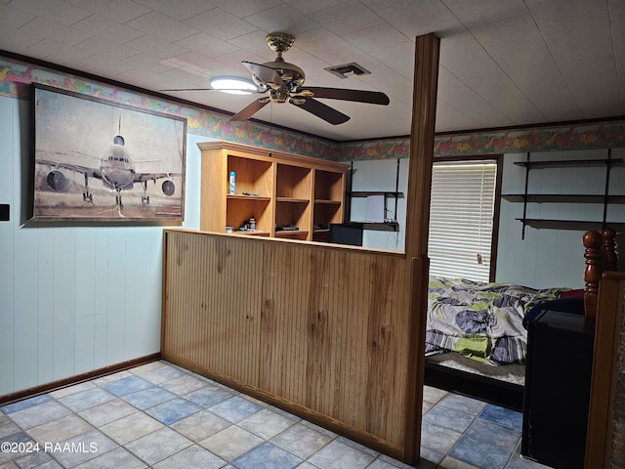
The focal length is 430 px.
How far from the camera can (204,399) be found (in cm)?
308

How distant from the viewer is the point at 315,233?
535 cm

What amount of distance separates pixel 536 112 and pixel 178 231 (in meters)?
3.35

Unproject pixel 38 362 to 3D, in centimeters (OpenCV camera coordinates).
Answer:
(-194, 90, 305)

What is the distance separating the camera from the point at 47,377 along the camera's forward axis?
311 cm

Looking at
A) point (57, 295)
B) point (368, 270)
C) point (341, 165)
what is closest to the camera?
point (368, 270)

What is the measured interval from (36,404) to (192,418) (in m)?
1.10

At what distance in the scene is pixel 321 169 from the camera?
16.8 ft

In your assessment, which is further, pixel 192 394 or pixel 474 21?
pixel 192 394

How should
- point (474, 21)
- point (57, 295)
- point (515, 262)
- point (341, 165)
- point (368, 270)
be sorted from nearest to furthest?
point (474, 21), point (368, 270), point (57, 295), point (515, 262), point (341, 165)

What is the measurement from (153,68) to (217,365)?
2245mm

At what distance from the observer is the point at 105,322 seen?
343cm

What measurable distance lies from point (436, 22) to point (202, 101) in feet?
7.74

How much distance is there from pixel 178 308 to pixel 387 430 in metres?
2.08

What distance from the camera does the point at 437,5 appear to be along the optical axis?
1929 mm

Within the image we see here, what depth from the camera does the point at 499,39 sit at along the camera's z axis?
7.52ft

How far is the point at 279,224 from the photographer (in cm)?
509

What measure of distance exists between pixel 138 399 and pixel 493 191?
3.98 metres

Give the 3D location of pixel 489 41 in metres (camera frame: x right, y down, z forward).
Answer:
(0.96, -1.04, 2.32)

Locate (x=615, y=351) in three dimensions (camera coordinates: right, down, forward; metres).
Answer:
(1.11, 0.43, 1.57)

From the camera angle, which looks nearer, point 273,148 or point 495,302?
point 495,302

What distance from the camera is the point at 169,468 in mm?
2254

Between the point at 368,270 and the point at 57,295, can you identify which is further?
the point at 57,295
